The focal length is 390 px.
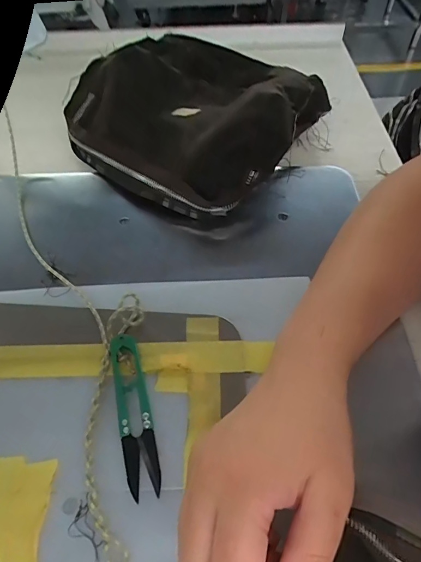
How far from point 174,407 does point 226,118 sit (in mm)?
254

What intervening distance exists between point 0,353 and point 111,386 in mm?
92

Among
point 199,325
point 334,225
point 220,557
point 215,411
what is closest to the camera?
point 220,557

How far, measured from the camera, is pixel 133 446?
251 mm

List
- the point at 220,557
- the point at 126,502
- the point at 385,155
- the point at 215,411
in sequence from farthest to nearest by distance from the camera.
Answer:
1. the point at 385,155
2. the point at 215,411
3. the point at 126,502
4. the point at 220,557

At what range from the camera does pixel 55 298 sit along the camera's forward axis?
1.050 ft

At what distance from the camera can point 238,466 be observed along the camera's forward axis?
0.17 meters

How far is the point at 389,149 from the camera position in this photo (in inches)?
17.44

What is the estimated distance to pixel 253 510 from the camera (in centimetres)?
16.2

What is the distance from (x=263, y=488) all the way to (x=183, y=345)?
0.14m

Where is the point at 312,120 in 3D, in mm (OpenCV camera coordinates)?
(107, -169, 413)

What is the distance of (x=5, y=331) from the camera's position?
30.6 centimetres

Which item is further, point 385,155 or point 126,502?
point 385,155

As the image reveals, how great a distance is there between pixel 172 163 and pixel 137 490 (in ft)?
0.94

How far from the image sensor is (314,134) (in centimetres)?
44.5

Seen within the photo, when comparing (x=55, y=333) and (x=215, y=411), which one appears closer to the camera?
(x=215, y=411)

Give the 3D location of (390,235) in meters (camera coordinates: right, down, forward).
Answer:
(0.125, -0.031, 0.271)

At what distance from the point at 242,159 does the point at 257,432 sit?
252 millimetres

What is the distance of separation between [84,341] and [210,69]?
0.37 m

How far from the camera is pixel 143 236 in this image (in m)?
0.36

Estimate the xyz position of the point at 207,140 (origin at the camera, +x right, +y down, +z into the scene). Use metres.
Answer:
(-0.003, -0.130, 0.363)

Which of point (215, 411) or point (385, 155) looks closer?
point (215, 411)

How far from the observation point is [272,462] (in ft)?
0.56
